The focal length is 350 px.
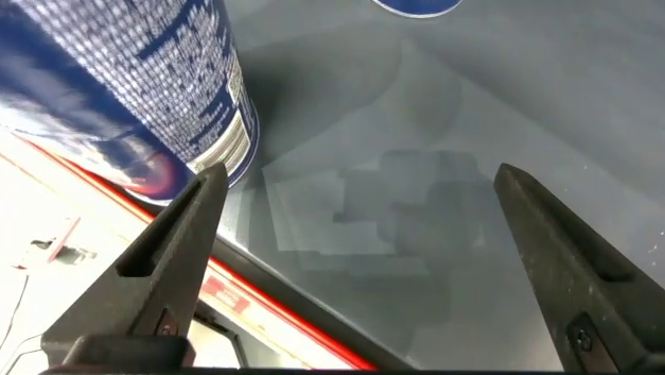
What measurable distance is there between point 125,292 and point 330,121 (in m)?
0.12

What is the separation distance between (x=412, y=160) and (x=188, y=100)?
107 mm

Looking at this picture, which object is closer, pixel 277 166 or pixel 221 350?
pixel 277 166

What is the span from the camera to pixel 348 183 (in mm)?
162

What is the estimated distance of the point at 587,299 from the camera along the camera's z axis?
3.12 inches

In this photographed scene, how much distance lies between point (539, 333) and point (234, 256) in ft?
0.46

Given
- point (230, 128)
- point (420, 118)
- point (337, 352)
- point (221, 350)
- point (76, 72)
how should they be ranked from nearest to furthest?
point (76, 72) → point (230, 128) → point (337, 352) → point (420, 118) → point (221, 350)

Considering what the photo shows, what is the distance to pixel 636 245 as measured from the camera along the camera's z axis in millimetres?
178

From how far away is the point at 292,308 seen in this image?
148mm

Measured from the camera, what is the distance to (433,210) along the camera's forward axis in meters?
0.17

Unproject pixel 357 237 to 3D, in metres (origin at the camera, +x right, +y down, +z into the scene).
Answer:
(0.011, 0.022, 0.156)

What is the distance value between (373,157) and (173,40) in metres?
0.10

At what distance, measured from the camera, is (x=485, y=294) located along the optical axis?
15.9 centimetres

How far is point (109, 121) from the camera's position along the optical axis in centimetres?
8.5

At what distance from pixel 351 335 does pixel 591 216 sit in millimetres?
136

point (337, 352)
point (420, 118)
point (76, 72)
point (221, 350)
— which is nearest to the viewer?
point (76, 72)

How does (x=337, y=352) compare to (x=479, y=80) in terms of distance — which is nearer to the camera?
(x=337, y=352)

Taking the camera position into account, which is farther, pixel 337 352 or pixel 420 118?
pixel 420 118

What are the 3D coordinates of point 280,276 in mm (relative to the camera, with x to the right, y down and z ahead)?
(-22, 37, 147)

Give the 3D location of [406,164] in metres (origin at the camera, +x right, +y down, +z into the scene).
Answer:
(0.036, -0.011, 0.169)

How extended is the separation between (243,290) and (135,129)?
0.263ft

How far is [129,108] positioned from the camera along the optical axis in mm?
85

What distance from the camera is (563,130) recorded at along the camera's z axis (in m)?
0.19
